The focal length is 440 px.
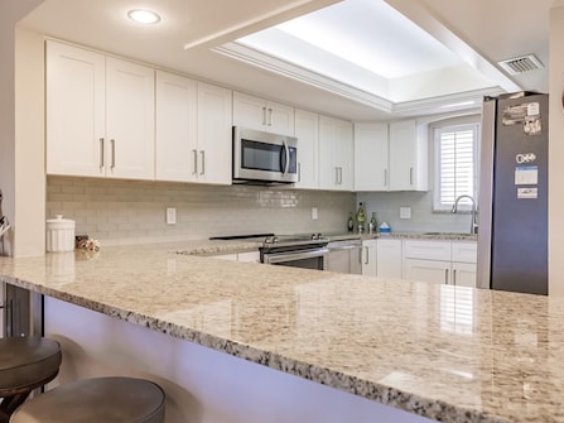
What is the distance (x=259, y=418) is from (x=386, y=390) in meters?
0.63

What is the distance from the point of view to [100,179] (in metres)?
3.05

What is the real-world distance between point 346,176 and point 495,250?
2531 mm

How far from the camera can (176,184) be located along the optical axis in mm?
3494

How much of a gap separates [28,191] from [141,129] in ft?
2.71

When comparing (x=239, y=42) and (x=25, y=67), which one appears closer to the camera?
(x=25, y=67)

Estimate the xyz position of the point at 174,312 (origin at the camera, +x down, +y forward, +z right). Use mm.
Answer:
(236, 1008, -251)

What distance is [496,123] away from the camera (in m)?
2.42

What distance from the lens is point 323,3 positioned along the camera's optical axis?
2.11m

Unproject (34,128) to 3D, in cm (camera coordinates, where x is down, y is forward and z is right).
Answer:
(-46, 242, -137)

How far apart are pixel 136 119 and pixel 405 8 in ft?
5.78

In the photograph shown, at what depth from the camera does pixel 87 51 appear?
266cm

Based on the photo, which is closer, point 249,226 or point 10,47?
point 10,47

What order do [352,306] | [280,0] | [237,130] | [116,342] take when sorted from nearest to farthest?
[352,306]
[116,342]
[280,0]
[237,130]

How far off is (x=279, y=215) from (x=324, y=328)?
357 cm

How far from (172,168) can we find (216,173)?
15.4 inches

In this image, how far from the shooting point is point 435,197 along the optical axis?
189 inches

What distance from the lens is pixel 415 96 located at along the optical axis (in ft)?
14.3

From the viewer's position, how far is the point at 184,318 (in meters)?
0.95

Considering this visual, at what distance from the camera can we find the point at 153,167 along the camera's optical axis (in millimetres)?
2977

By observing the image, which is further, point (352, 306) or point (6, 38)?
point (6, 38)

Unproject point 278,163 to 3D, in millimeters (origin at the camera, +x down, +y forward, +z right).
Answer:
(-412, 3807, -34)

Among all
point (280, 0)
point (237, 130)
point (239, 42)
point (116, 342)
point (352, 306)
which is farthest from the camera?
point (237, 130)
